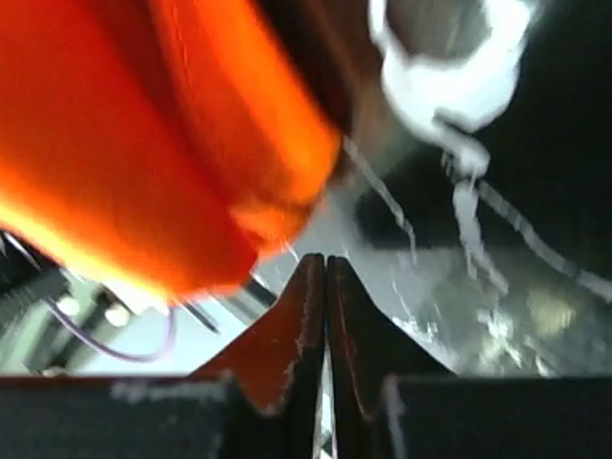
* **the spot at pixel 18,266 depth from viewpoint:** 47.4cm
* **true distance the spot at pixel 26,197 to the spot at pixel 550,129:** 7.3cm
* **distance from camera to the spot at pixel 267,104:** 9.5cm
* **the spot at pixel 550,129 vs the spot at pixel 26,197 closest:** the spot at pixel 550,129
